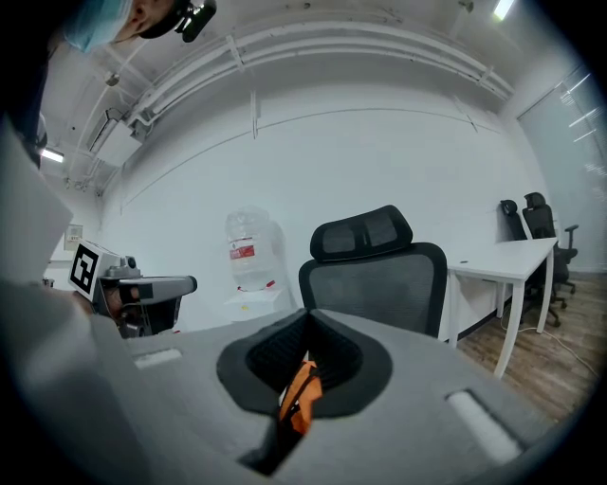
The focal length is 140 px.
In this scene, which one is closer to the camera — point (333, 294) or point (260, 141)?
point (333, 294)

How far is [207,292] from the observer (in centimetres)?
100.1

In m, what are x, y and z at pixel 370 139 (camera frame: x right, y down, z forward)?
(0.515, -0.792, 0.949)

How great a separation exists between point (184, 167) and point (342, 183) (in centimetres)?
158.5

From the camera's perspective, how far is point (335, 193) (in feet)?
3.111

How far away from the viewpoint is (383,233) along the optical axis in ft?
1.476

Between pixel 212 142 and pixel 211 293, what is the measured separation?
1409 mm

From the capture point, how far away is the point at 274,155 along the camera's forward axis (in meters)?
1.022

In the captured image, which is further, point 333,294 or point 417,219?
point 417,219

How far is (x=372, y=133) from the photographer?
951 millimetres

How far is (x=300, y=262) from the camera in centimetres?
93.8

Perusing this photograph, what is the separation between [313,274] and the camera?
0.594 meters

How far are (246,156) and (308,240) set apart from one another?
0.874 m

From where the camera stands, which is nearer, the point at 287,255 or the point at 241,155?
the point at 287,255

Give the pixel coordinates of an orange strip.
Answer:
(302,390)

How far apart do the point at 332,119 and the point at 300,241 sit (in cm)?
105.7

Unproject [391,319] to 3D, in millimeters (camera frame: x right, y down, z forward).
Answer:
(272, 256, 380)

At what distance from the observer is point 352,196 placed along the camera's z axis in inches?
36.78
